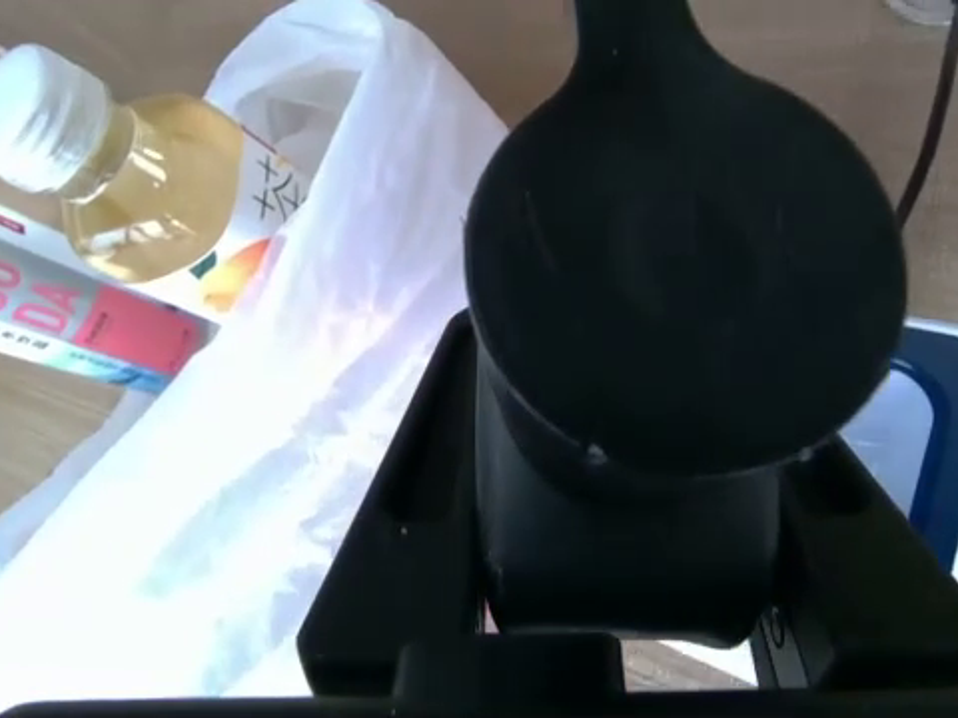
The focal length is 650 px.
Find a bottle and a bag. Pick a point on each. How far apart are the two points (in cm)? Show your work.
Bottle: pixel (176, 188), depth: about 21.6 cm
Bag: pixel (142, 605), depth: about 23.3 cm
Gap in the image plane: about 15.0 cm
Depth gap = 23.3 - 21.6 = 1.7 cm
Total distance = sqrt(gap in the image plane^2 + depth gap^2) = sqrt(15.0^2 + 1.7^2) = 15.1 cm
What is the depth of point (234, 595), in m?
0.251
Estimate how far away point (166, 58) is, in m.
0.471
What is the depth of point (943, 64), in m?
0.237
